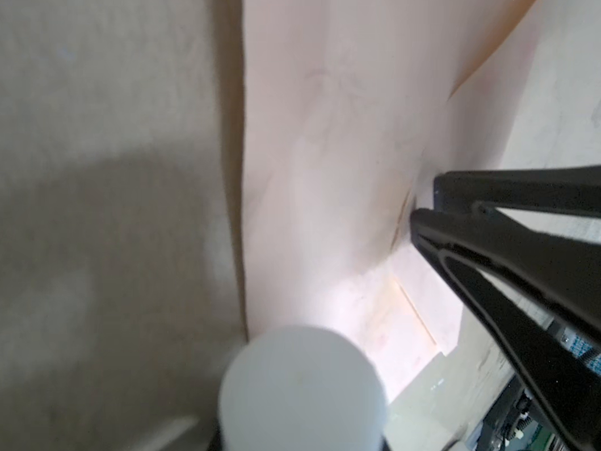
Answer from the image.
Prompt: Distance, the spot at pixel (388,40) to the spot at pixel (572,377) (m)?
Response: It comes to 0.09 m.

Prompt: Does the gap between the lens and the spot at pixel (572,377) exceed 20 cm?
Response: No

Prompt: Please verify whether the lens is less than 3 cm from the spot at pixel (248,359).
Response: No

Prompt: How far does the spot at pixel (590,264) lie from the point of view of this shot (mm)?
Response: The spot at pixel (590,264) sits about 75 mm away.

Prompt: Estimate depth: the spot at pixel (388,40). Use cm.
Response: I'd say 8 cm.

